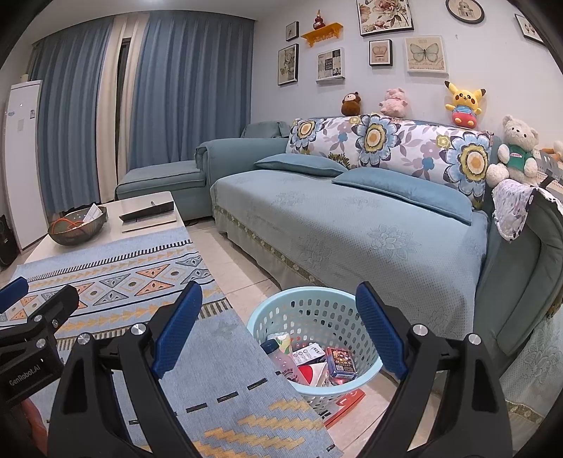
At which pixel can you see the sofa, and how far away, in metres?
[352,229], 0.599 metres

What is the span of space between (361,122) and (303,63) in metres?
1.099

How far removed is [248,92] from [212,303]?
284.4 centimetres

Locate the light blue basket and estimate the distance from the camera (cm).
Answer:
[306, 303], 48.9 cm

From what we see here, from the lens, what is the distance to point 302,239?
2.427 feet

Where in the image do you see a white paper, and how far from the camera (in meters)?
(308, 352), 0.490 meters

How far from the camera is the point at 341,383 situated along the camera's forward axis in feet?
1.201

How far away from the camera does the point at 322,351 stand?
48.8 cm

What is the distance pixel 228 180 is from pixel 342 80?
1.200m

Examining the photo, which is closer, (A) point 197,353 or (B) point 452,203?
(A) point 197,353

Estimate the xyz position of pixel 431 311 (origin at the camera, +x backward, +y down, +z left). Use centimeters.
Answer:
(-38.8, 19.1, -34.9)

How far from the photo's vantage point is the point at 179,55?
1720 millimetres

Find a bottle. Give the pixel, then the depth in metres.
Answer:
(282, 359), 0.365 metres

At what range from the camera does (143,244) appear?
20.66 inches

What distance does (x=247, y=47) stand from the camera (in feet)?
6.991

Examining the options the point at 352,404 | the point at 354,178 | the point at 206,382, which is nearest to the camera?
the point at 206,382

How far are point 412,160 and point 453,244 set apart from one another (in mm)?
558

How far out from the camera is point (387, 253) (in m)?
0.496

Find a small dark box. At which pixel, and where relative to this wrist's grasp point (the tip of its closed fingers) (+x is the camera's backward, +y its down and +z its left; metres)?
(340, 361), offset (-0.279, 0.260, -0.131)

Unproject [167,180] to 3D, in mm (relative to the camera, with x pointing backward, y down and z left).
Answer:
(-1405, -356, 827)

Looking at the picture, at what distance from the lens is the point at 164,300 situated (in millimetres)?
335

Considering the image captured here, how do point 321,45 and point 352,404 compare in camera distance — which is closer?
point 352,404
